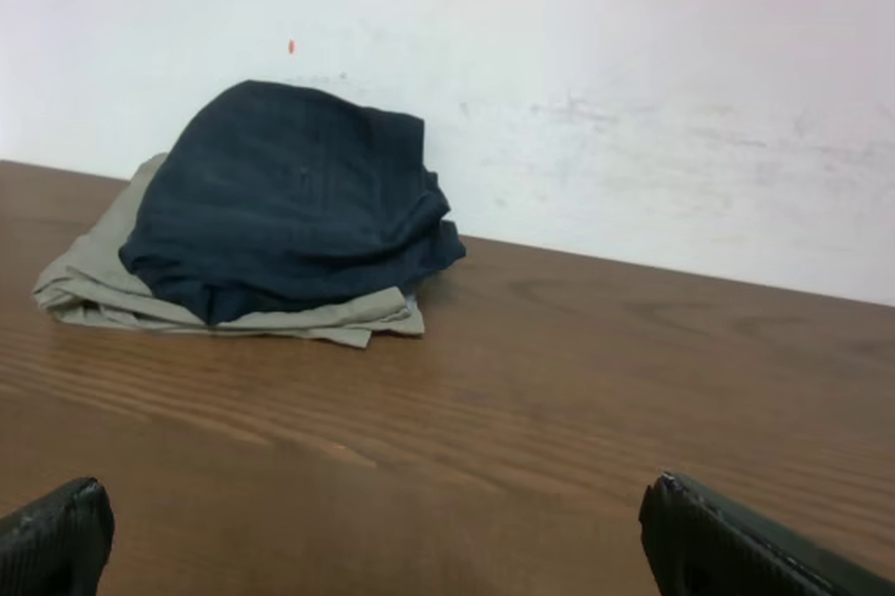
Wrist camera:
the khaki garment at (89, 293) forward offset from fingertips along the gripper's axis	28.6 centimeters
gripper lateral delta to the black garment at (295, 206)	6.5 centimeters to the left
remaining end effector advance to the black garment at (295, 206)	35.8 centimeters
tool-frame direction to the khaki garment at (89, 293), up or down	down
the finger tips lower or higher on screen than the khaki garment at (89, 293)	lower
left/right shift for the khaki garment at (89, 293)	20.2 centimeters to the left
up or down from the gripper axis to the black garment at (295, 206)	down
